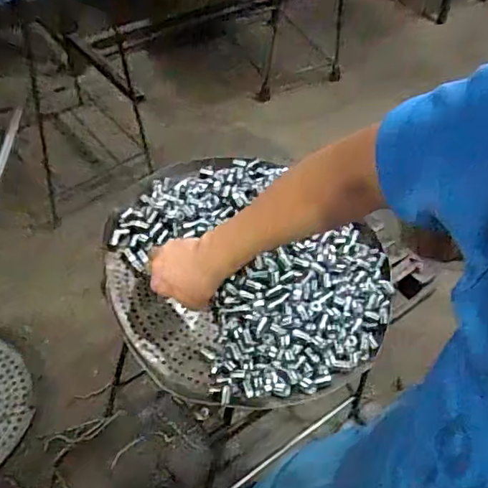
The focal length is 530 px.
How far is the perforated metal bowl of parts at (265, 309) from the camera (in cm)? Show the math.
Opposite edges: (104, 286), (393, 286)
Physical span: about 38.9 cm
Apparent span = 393 - 104 = 289 px
Depth = focal length * physical span / apparent span = 530 * 38.9 / 289 = 71.3 cm
